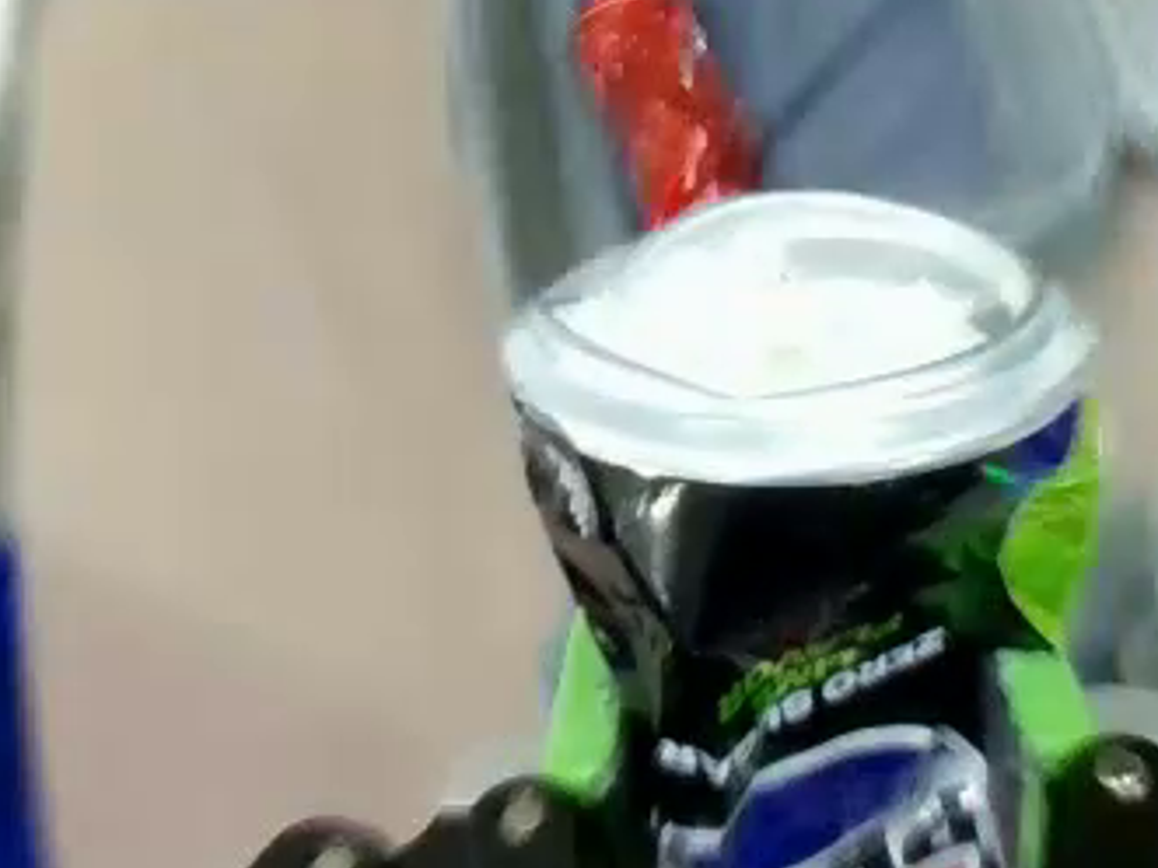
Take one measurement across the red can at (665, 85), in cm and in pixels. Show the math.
Physical size ≈ 5.2 cm
Edge pixels: (603, 111), (719, 63)
Size in pixels = √((719 - 603)² + (111 - 63)²) = 126 px
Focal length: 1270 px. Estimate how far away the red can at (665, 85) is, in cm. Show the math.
Depth = focal length · physical size / size in pixels = 1270 · 5.2 / 126 = 52.4 cm
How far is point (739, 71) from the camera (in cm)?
54.2
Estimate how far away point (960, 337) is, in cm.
11.9
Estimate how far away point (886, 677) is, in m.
0.121
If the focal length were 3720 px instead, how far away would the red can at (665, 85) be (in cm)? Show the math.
Depth = focal length · physical size / size in pixels = 3720 · 5.2 / 126 = 153.5 cm
